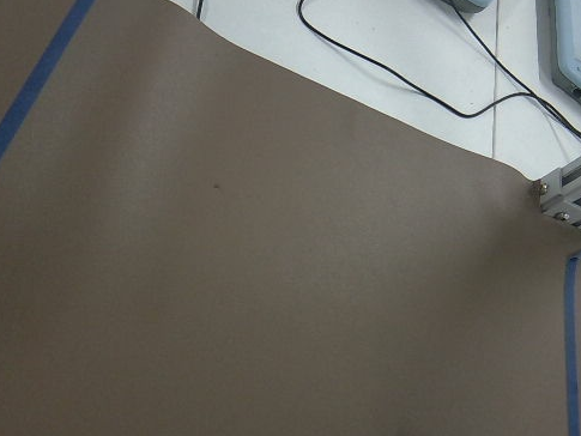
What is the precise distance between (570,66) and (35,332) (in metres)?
0.689

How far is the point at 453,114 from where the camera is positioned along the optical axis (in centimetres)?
62.3

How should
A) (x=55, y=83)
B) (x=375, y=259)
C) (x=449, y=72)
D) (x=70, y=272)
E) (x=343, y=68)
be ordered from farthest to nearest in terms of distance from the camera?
(x=449, y=72) > (x=343, y=68) > (x=375, y=259) > (x=55, y=83) > (x=70, y=272)

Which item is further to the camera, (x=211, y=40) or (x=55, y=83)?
(x=211, y=40)

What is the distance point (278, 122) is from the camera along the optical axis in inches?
15.24

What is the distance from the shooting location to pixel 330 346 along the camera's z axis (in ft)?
1.080

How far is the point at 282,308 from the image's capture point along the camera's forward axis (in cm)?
32.8

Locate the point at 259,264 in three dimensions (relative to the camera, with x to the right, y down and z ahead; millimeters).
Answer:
(-19, 28, 335)

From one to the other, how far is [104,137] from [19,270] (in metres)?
0.094

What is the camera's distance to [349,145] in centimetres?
40.2

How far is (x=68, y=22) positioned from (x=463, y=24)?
50.7cm

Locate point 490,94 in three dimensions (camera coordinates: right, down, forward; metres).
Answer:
(0.237, -0.147, 0.662)

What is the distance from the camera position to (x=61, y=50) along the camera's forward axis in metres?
0.347

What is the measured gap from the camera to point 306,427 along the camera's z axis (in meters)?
0.303

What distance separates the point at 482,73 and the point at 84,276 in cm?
54.8

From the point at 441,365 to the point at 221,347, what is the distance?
143 millimetres

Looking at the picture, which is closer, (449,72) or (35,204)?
(35,204)

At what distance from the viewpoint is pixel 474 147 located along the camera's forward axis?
24.17 inches

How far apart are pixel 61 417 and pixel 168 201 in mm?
130

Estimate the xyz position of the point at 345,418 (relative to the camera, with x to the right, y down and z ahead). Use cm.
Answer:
(3.1, 11.4, 31.3)

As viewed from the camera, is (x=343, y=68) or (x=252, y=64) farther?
(x=343, y=68)

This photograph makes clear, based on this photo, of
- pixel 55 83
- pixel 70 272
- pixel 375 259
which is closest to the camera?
pixel 70 272

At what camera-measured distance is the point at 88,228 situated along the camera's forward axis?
30.6 cm
